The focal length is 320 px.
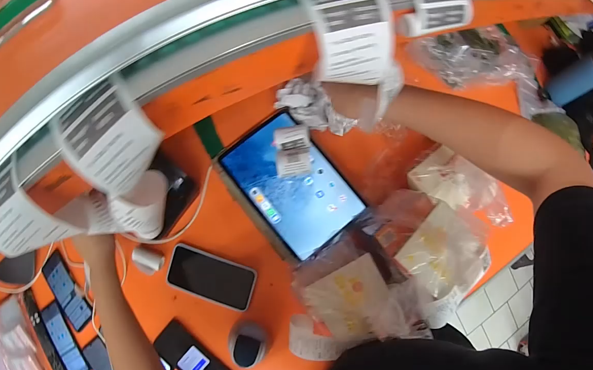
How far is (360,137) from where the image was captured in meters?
0.598

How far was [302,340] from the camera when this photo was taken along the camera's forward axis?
1.392 feet

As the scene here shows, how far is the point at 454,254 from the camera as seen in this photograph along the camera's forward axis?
381mm

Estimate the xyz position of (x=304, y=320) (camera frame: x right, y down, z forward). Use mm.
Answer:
(7, 204, 450)

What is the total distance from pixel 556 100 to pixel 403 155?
0.525m

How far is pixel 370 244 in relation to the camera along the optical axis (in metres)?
0.455

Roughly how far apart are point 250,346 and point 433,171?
0.431m

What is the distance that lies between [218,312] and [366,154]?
403 mm

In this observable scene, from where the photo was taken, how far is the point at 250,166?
1.872ft

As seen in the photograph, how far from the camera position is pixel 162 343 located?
484 mm

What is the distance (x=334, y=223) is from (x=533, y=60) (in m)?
0.646

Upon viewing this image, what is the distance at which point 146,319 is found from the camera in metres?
0.495

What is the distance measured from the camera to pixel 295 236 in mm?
545

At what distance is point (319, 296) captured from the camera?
424 millimetres

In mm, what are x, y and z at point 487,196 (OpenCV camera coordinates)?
(362, 16, 526)

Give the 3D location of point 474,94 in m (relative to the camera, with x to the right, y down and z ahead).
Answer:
(0.401, -0.220, 0.629)

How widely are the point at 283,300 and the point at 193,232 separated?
0.662 feet
